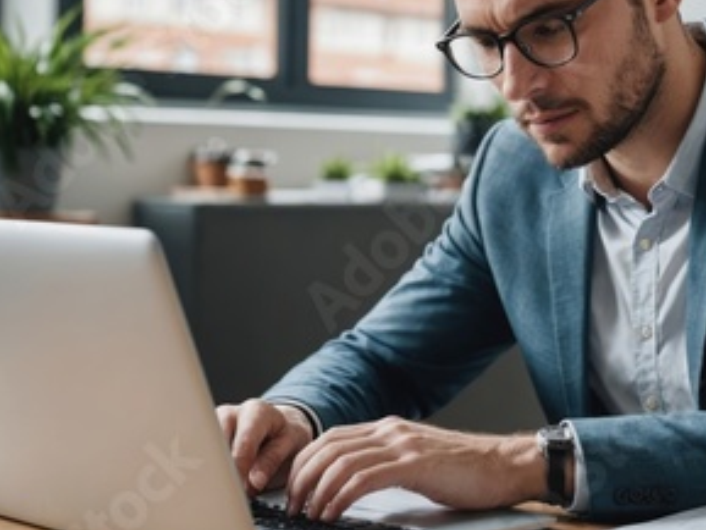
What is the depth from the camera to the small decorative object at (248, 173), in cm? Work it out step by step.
Edges: (230, 159), (276, 159)
Real size across the view ≈ 9.4 cm
Apparent size = 276 − 230 = 46 px
Focal length ≈ 1510 px
Depth = focal length × real size / apparent size = 1510 × 9.4 / 46 = 308.6 cm
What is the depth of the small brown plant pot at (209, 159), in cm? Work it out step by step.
Edges: (212, 137), (212, 187)
Real size across the view ≈ 10.5 cm
Apparent size = 187 − 137 = 50 px
Depth = focal length × real size / apparent size = 1510 × 10.5 / 50 = 317.1 cm
